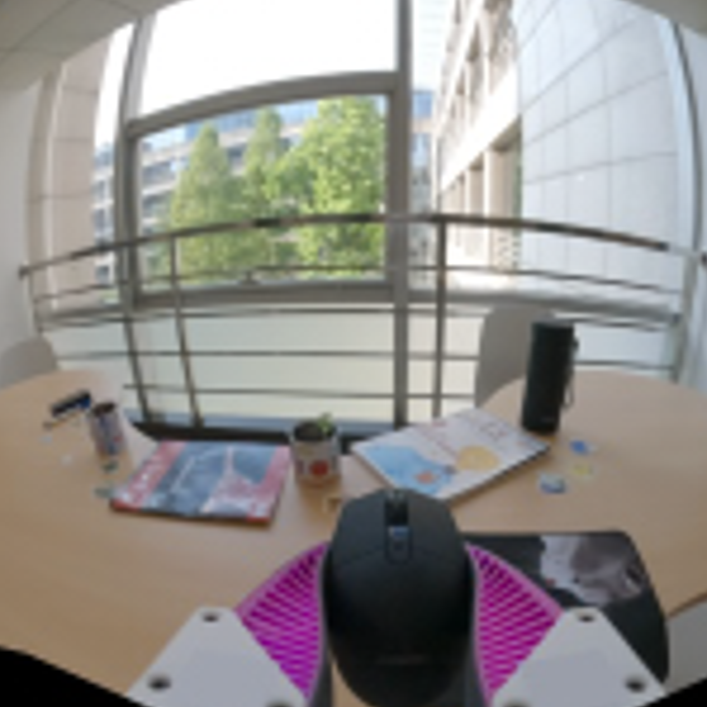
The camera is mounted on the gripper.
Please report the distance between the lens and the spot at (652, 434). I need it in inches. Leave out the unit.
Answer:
26.5
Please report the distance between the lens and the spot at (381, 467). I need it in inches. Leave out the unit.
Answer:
24.6
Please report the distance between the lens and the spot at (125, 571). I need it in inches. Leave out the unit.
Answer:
16.5
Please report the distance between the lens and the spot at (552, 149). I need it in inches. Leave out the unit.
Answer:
73.8
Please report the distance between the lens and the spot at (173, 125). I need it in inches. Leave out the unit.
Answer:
71.3
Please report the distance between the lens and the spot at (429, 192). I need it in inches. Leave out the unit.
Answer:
71.7
